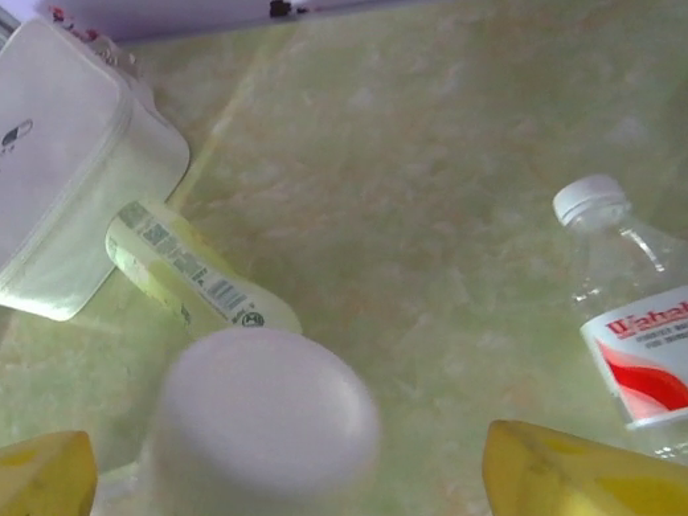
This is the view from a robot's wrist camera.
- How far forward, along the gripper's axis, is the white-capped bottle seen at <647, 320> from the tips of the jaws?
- Roughly 11.9 centimeters
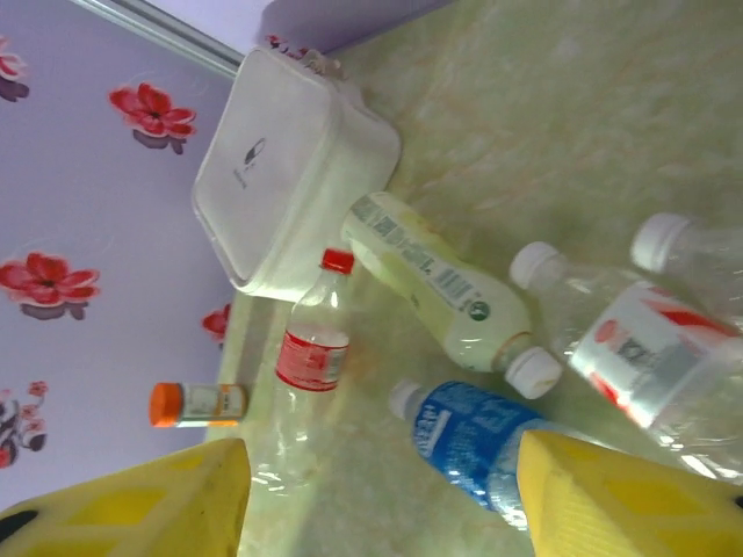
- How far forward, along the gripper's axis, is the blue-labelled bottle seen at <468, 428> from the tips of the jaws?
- Roughly 15.0 centimeters
